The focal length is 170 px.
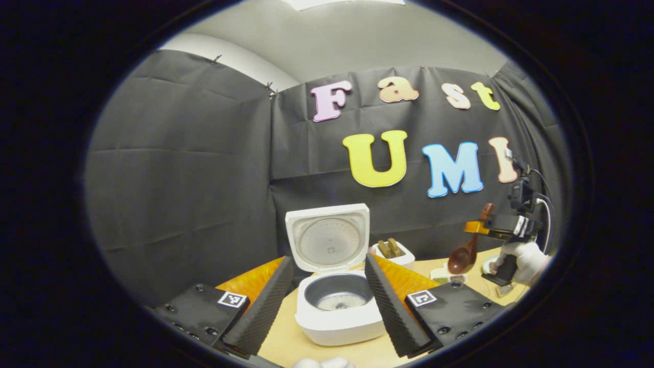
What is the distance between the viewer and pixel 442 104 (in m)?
0.680

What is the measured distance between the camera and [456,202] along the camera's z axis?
2.238ft

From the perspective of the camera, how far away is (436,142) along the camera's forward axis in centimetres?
72.0

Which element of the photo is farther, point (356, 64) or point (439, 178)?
point (356, 64)

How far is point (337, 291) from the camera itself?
0.480 metres

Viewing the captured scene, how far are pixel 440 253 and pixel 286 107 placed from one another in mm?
1498

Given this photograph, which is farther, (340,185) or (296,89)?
(296,89)

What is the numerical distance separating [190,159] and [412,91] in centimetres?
129.7

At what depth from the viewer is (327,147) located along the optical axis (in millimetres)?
938

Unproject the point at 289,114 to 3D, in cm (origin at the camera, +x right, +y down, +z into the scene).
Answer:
(-26.8, -58.0, 103.2)

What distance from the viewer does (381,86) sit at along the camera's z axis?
817 millimetres

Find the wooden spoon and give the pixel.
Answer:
(462, 257)

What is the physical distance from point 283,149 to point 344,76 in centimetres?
74.3

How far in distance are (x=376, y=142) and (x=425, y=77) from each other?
0.670 meters

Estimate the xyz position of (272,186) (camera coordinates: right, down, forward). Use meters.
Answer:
(-0.370, 0.003, 1.050)

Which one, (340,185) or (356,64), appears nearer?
(340,185)

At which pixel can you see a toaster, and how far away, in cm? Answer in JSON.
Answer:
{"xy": [392, 251], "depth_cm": 60.5}

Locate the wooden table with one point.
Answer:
(286, 337)

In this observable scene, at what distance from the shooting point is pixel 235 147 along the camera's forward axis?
821 millimetres

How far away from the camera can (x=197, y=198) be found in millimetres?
589
